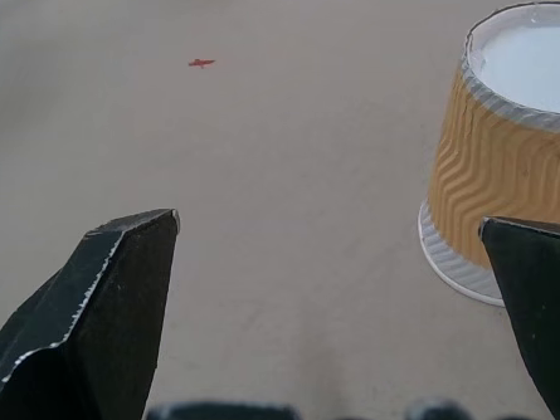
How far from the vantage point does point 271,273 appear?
20.0 cm

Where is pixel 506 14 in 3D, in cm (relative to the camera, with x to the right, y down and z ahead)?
(6.8, -5.9, 14.6)

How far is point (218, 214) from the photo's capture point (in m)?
0.224

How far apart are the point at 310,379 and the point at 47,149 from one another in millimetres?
194

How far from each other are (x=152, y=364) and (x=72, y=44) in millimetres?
313

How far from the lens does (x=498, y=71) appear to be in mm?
133

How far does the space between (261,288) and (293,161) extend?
2.68 inches

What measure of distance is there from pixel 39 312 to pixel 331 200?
16.6 cm

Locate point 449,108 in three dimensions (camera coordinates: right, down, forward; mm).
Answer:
(53, -32, 152)

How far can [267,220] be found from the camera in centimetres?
21.7

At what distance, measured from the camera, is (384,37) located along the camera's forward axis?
0.283 meters

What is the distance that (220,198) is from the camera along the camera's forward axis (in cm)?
23.0

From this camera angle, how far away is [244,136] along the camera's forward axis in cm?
25.2

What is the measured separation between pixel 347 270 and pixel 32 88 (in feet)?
0.782

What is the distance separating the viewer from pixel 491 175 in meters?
0.143

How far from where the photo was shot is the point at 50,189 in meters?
0.252

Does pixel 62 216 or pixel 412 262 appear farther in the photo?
pixel 62 216

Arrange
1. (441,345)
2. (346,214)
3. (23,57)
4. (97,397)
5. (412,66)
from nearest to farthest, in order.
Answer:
(97,397), (441,345), (346,214), (412,66), (23,57)

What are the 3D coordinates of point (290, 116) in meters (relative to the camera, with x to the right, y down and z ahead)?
(0.005, -0.049, 0.255)

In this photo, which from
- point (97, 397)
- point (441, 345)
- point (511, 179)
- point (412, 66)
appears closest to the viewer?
point (97, 397)

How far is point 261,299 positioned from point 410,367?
0.061 meters

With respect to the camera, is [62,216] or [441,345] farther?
[62,216]
